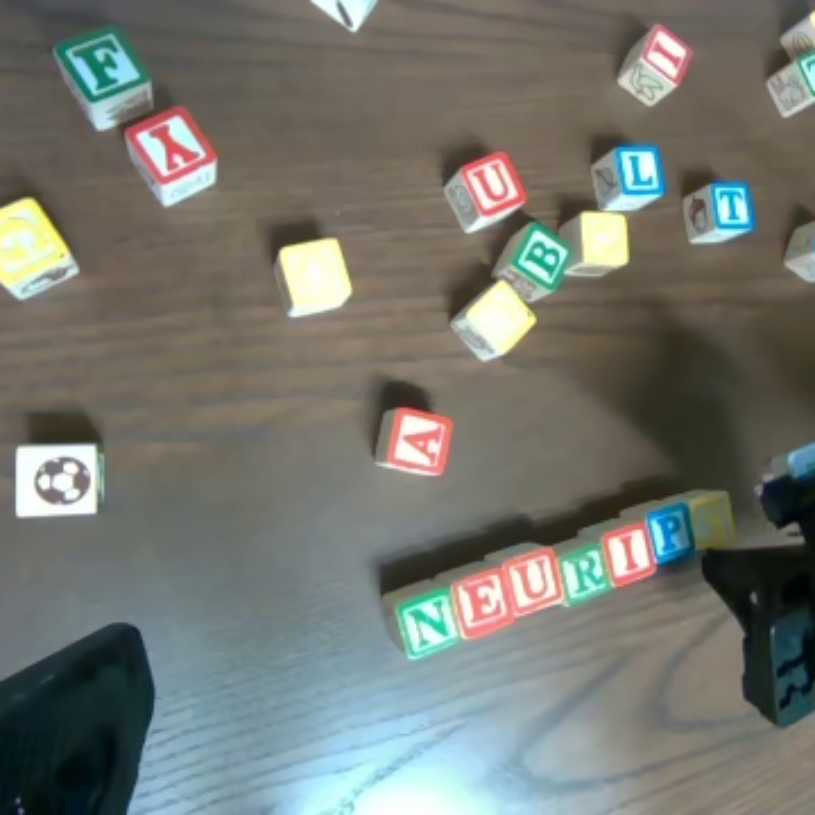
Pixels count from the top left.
Input: If this photo were mirrored left to right, would the blue-faced cube at pixel (628, 179) end up on the left half?
Output: yes
Input: Would 'it's to the right of the yellow cube at pixel (311, 275)' be a correct hint for locating the blue-faced cube at pixel (628, 179) in this photo?
Output: yes
